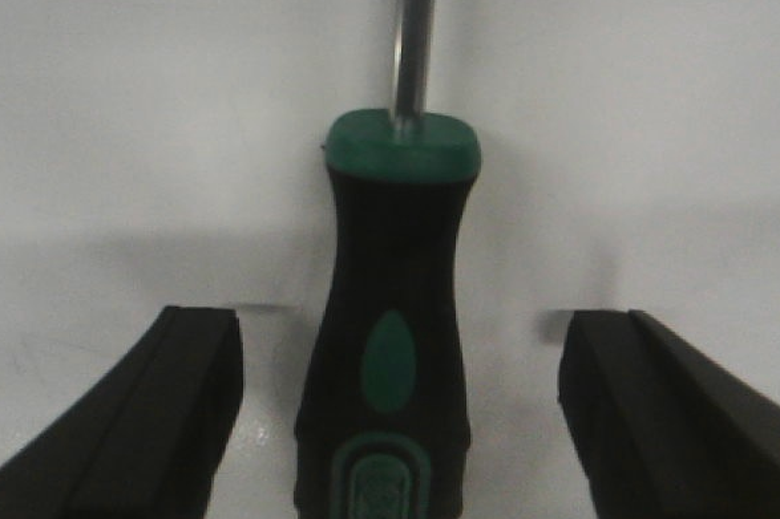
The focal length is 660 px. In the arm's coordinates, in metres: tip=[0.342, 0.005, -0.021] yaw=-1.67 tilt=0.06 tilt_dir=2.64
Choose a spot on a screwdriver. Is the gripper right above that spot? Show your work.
Screwdriver: pixel (380, 429)
Spot straight below the gripper: (410, 347)
Error right in the picture ~ -0.004 m
Error up in the picture ~ -0.008 m
Picture right, in the arm's axes = (cos(yaw), sin(yaw)) = (cos(-1.67), sin(-1.67)) = (-0.099, -0.995)
Picture up, in the arm's axes = (-sin(yaw), cos(yaw)) = (0.995, -0.099)
Move = error right * picture right + error up * picture up = -0.004 * (-0.099, -0.995) + (-0.008) * (0.995, -0.099) = (-0.008, 0.005) m
Goal = tip + move = (0.342, 0.005) + (-0.008, 0.005) = (0.334, 0.010) m
Distance to move = sqrt((-0.008)**2 + 0.005**2) = 0.009 m
Lined up (within 0.02 m)? 0.009 < 0.02, so yes
